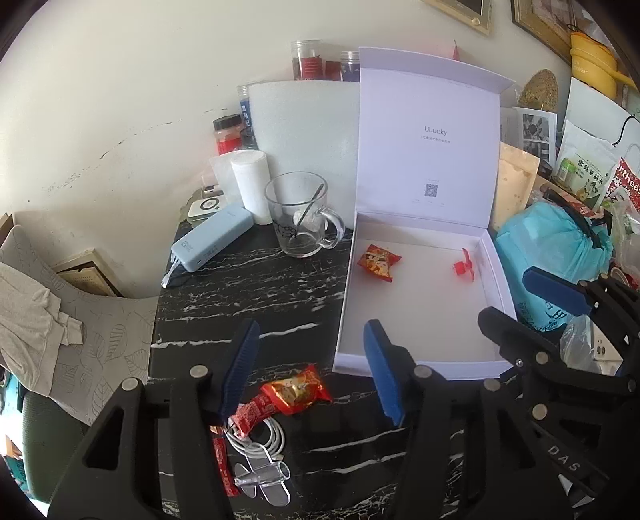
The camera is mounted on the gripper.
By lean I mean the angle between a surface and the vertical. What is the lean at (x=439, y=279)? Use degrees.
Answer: 89°
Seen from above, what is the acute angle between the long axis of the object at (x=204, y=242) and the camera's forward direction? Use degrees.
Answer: 41°
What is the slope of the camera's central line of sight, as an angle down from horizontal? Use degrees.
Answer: 48°
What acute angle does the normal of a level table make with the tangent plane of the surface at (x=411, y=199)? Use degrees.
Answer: 22°
